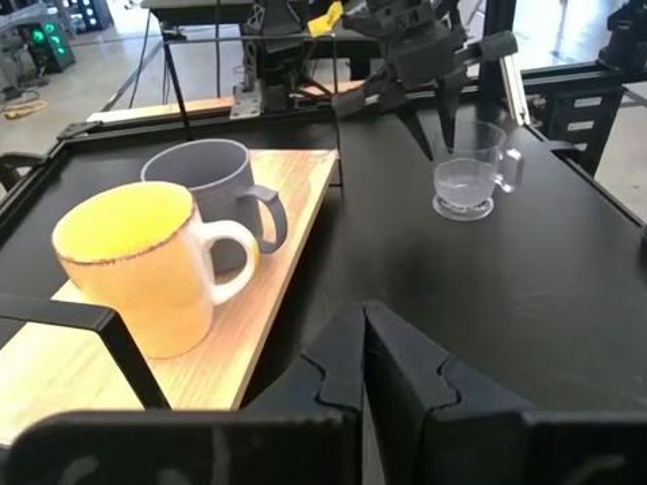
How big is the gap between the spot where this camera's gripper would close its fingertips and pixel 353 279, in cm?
30.9

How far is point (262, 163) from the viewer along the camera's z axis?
529 millimetres

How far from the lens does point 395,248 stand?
1.472 feet

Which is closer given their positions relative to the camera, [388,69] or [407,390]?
[407,390]

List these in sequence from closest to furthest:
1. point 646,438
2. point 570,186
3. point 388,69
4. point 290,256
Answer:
point 646,438 < point 290,256 < point 388,69 < point 570,186

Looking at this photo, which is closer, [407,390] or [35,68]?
[407,390]

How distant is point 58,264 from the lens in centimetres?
48.0

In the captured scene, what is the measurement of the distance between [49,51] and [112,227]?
4939mm

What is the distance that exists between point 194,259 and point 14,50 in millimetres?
4901

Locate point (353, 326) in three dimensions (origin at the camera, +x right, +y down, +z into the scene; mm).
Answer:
(6, 17, 87)

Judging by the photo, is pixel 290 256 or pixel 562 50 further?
pixel 562 50

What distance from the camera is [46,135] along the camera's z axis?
302.4cm

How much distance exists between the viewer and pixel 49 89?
389.2 cm

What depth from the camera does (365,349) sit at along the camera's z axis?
0.08 m

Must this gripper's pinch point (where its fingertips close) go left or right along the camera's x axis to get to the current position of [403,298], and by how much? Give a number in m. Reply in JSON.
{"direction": "right", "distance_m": 0.062}

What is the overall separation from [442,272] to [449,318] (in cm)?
5.9

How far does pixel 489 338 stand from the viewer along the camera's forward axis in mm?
347

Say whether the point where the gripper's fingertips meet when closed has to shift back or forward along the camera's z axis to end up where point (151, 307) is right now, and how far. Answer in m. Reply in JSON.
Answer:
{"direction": "forward", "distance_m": 0.149}

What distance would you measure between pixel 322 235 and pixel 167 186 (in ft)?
0.72

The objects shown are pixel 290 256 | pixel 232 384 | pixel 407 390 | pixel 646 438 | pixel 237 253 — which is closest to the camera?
pixel 646 438

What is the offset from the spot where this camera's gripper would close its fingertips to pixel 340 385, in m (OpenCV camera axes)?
(-0.008, 0.001, -0.046)

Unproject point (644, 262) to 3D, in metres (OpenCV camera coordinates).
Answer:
(0.297, 0.018, 0.399)

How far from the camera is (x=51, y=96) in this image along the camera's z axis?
3709 millimetres

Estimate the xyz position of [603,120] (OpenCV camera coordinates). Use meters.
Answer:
(0.498, -0.217, 0.771)

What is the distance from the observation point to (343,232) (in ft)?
1.57

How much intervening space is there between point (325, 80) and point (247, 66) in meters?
0.18

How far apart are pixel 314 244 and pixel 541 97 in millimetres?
543
